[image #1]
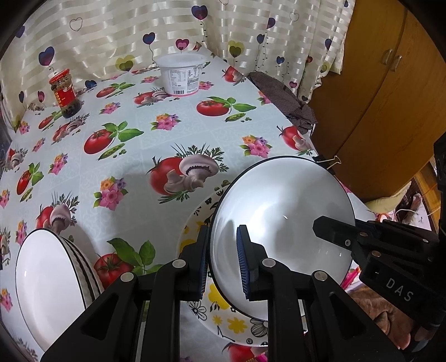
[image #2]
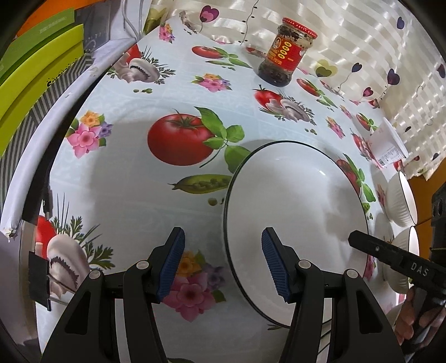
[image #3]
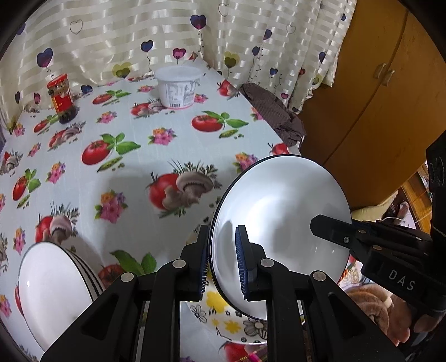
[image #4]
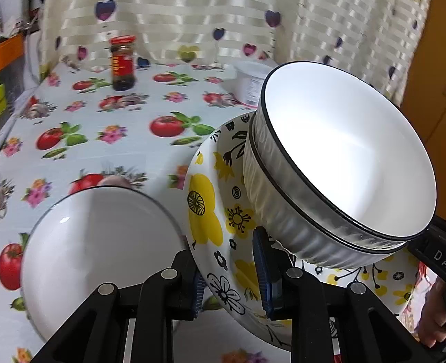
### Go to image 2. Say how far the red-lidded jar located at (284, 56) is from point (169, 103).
The distance is about 20.9cm.

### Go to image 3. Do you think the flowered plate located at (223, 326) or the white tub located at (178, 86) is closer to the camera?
Closer: the flowered plate

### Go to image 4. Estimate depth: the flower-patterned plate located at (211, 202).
I'd say 11.1cm.

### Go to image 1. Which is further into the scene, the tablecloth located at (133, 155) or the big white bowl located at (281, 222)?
It would be the tablecloth.

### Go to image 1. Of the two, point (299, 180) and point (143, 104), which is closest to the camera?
Point (299, 180) is the nearer one.

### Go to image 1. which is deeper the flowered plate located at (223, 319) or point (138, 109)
point (138, 109)

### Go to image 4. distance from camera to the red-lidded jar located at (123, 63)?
40.1cm.

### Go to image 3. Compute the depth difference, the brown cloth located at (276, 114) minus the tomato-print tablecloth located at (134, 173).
The brown cloth located at (276, 114) is 38.9cm farther back.

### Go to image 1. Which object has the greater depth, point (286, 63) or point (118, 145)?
Looks like point (286, 63).

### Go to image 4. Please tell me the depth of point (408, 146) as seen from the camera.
10.8cm.

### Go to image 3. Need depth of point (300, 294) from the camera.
Estimated at 6.2cm.

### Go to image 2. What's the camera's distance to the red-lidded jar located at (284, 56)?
Estimated at 21.1cm.

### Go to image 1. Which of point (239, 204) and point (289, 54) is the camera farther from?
Point (289, 54) is the farther one.

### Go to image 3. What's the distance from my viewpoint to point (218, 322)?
It's roughly 13.9cm from the lens.

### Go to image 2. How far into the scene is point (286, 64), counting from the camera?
22.5cm or so.

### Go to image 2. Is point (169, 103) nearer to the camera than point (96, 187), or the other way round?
Point (96, 187), by the look of it.

